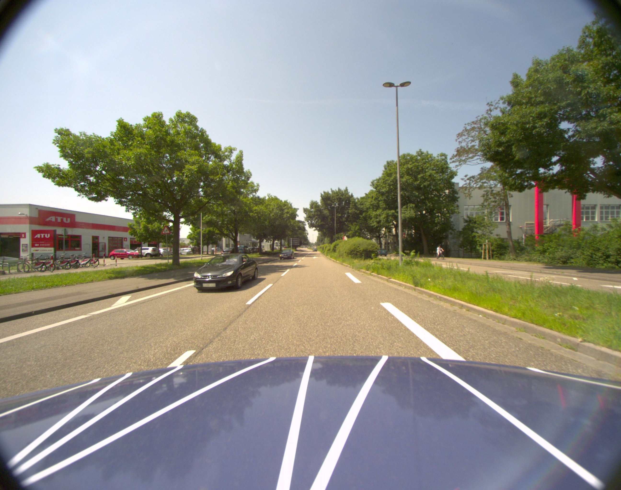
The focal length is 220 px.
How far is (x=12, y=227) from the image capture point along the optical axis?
27.3m

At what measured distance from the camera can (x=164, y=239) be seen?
101ft

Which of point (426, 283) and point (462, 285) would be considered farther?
point (426, 283)

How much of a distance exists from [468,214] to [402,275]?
34.5 metres

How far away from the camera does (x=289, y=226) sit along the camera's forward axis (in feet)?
139

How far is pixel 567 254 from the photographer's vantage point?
2100cm

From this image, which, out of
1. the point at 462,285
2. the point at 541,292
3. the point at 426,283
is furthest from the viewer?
the point at 426,283

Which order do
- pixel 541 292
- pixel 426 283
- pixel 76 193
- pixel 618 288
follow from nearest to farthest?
pixel 541 292, pixel 426 283, pixel 618 288, pixel 76 193

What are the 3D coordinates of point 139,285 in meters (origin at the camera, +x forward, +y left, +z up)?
(9.99, 7.90, -1.74)

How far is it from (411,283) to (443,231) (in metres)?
31.0

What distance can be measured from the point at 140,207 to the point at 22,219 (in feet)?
101

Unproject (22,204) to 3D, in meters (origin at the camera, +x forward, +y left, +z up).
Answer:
(27.20, 36.06, 5.30)

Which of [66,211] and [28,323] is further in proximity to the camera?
[66,211]

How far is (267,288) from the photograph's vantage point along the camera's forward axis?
9192mm

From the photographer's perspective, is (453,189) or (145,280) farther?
(453,189)

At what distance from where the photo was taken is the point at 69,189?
12181mm

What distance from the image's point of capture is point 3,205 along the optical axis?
2723 cm

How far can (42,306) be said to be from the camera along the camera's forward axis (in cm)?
655

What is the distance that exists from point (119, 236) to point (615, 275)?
58.0 m

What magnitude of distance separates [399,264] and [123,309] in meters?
12.1

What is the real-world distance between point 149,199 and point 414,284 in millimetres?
16390

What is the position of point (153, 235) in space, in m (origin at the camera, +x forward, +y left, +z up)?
(28.54, 20.66, 1.52)

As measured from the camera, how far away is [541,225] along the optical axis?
36362mm
